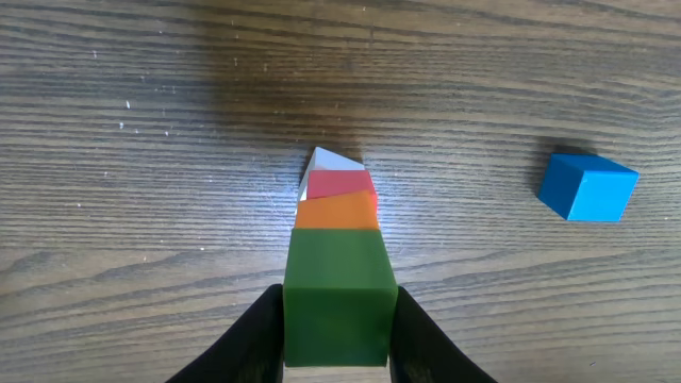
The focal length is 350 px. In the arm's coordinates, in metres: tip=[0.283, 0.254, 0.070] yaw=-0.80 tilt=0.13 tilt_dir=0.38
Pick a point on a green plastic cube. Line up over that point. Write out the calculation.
Green plastic cube: at (338, 293)
Spot straight below the gripper: (340, 302)
Error right in the image ≈ -0.001 m
Error up in the image ≈ 0.015 m
Image right, in the arm's axes = (cos(yaw), sin(yaw)) = (cos(-0.80), sin(-0.80)) = (0.697, -0.717)
Image up, in the arm's axes = (-sin(yaw), cos(yaw)) = (0.717, 0.697)
Move = error right · image right + error up · image up = -0.001 · (0.697, -0.717) + 0.015 · (0.717, 0.697) = (0.010, 0.011) m
Goal = tip + move = (0.283, 0.254) + (0.010, 0.011) = (0.293, 0.265) m
Length of the move = √(0.010² + 0.011²) = 0.015 m
Already lined up (within 0.02 m)? 0.015 < 0.02, so yes
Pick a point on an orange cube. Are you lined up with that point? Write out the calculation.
Orange cube: at (337, 214)
Spot straight below the gripper: (340, 302)
Error right in the image ≈ 0.000 m
Error up in the image ≈ 0.018 m
Image right, in the arm's axes = (cos(yaw), sin(yaw)) = (cos(-0.80), sin(-0.80)) = (0.697, -0.717)
Image up, in the arm's axes = (-sin(yaw), cos(yaw)) = (0.717, 0.697)
Move = error right · image right + error up · image up = 0.000 · (0.697, -0.717) + 0.018 · (0.717, 0.697) = (0.013, 0.013) m
Goal = tip + move = (0.283, 0.254) + (0.013, 0.013) = (0.296, 0.267) m
Length of the move = √(0.013² + 0.013²) = 0.018 m
Lined up (within 0.02 m)? 0.018 < 0.02, so yes
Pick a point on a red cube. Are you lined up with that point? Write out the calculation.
Red cube: at (341, 184)
Spot straight below the gripper: (340, 302)
Error right in the image ≈ 0.001 m
Error up in the image ≈ 0.020 m
Image right, in the arm's axes = (cos(yaw), sin(yaw)) = (cos(-0.80), sin(-0.80)) = (0.697, -0.717)
Image up, in the arm's axes = (-sin(yaw), cos(yaw)) = (0.717, 0.697)
Move = error right · image right + error up · image up = 0.001 · (0.697, -0.717) + 0.020 · (0.717, 0.697) = (0.015, 0.013) m
Goal = tip + move = (0.283, 0.254) + (0.015, 0.013) = (0.298, 0.267) m
Length of the move = √(0.015² + 0.013²) = 0.01985 m
Lined up (within 0.02 m)? 0.01985 < 0.02, so yes
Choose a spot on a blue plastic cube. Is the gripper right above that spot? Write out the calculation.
Blue plastic cube: at (587, 185)
Spot straight below the gripper: (340, 302)
Error right in the image ≈ 0.114 m
Error up in the image ≈ 0.014 m
Image right, in the arm's axes = (cos(yaw), sin(yaw)) = (cos(-0.80), sin(-0.80)) = (0.697, -0.717)
Image up, in the arm's axes = (-sin(yaw), cos(yaw)) = (0.717, 0.697)
Move = error right · image right + error up · image up = 0.114 · (0.697, -0.717) + 0.014 · (0.717, 0.697) = (0.089, -0.072) m
Goal = tip + move = (0.283, 0.254) + (0.089, -0.072) = (0.372, 0.182) m
Length of the move = √(0.089² + (-0.072)²) = 0.114 m
Lined up (within 0.02 m)? 0.114 ≥ 0.02, so no
